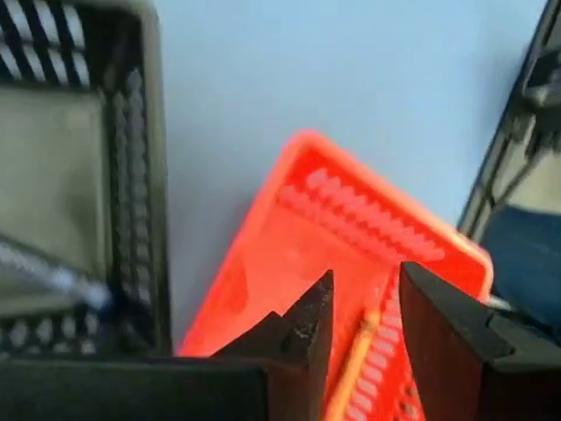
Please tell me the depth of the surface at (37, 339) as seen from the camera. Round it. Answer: Roughly 13cm.
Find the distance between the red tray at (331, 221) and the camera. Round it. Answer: It's 19cm away.
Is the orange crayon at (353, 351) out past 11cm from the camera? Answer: yes
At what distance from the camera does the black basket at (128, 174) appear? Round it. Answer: About 14cm.
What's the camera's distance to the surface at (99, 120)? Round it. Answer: Around 16cm.
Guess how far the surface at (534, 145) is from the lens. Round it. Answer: The depth is 24cm.
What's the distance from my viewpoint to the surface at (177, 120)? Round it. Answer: 18cm, roughly.
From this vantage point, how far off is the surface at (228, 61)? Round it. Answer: That's 19cm.
